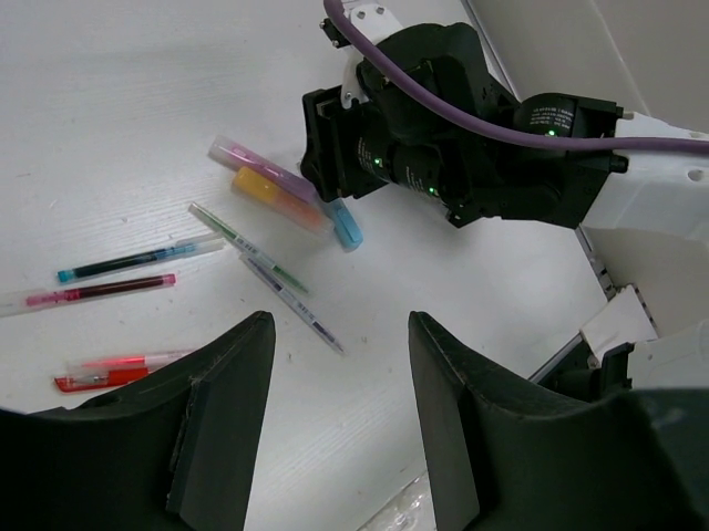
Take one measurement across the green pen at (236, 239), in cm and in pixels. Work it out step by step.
Real size ~ 14.3 cm
Edge pixels: (191, 205), (307, 292)
Size in pixels = sqrt((307 - 191)**2 + (292 - 205)**2) = 145 px
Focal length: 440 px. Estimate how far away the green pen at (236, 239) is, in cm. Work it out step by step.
Distance from the camera = focal length * real size / size in pixels = 440 * 14.3 / 145 = 43.4 cm
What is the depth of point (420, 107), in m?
0.268
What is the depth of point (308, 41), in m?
0.548
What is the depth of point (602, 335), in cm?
68.6
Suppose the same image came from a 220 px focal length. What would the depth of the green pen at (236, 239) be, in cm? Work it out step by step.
Distance from the camera = focal length * real size / size in pixels = 220 * 14.3 / 145 = 21.7 cm
